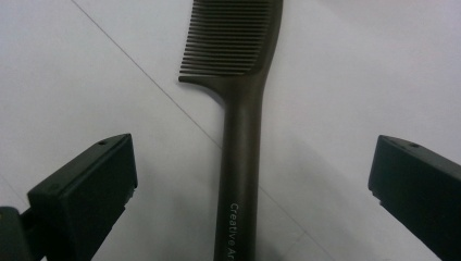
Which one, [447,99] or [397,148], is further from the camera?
[447,99]

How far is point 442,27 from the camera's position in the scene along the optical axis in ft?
0.451

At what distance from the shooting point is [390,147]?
0.256ft

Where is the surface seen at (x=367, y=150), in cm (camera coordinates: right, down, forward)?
(7.4, 1.0, 12.6)

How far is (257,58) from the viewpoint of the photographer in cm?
12.5

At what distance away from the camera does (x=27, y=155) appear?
12.5 cm

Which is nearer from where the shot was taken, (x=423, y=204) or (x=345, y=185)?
(x=423, y=204)

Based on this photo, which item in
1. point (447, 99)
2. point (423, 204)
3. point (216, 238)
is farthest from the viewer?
point (447, 99)

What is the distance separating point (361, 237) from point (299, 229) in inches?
1.26

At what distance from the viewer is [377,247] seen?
119 mm

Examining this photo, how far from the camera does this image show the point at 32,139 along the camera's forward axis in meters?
0.126

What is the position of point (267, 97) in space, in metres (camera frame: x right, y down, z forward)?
(0.021, -0.019, 0.130)

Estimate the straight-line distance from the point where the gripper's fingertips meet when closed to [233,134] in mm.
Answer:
10

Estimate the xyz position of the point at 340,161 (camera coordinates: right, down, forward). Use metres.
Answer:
(0.059, 0.016, 0.125)

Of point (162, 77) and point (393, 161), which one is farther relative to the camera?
point (162, 77)

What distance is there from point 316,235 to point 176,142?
0.087 meters

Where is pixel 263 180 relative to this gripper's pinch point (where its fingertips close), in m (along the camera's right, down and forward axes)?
(0.009, 0.017, 0.011)

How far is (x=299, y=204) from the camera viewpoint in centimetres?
12.2

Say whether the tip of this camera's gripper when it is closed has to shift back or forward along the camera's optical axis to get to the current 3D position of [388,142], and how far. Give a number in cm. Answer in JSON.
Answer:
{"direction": "back", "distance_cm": 3.3}

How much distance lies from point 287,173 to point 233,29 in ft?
0.275

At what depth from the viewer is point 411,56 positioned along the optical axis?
135 millimetres

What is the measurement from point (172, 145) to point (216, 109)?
31 mm

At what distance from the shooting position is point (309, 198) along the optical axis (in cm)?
12.2

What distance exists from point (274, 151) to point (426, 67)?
0.101 metres

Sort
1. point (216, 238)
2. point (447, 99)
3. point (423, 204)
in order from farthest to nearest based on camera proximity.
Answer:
point (447, 99) > point (216, 238) > point (423, 204)

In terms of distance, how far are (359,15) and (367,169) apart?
9.0 centimetres

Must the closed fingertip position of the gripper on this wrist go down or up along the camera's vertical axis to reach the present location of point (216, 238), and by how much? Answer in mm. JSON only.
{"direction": "down", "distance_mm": 41}
